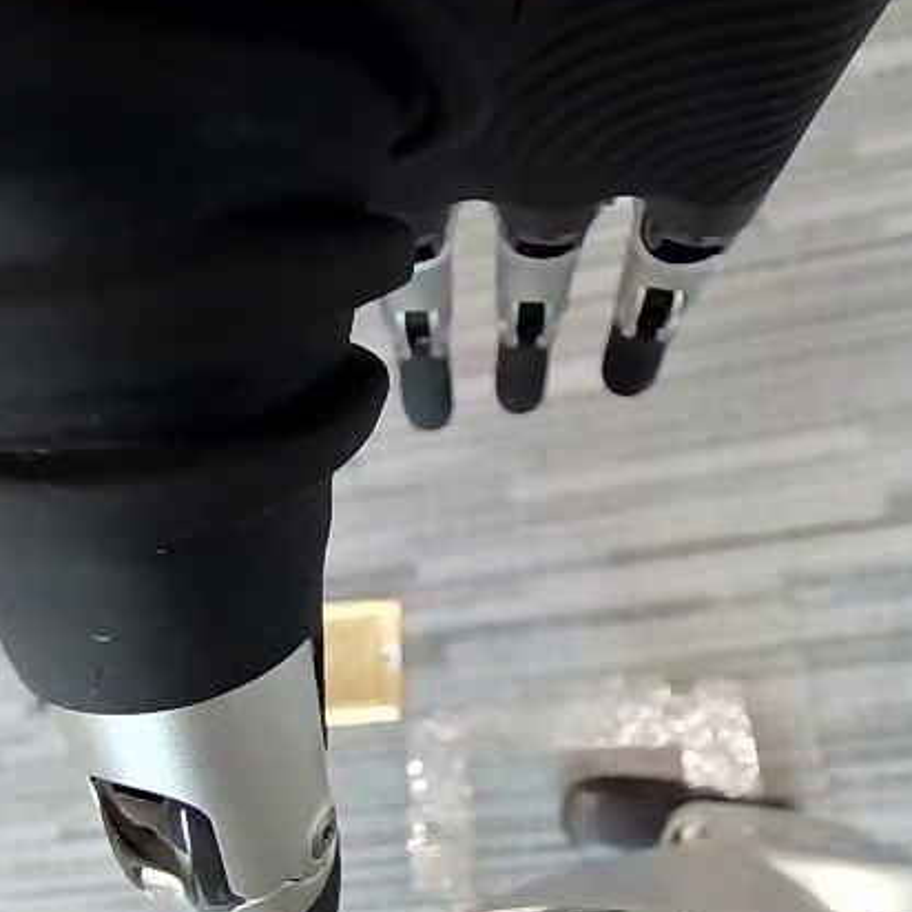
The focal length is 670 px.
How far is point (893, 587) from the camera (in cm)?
58.8
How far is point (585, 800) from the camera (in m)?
0.56
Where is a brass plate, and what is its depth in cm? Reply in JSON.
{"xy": [364, 665], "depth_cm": 62.8}
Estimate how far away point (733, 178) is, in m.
0.07
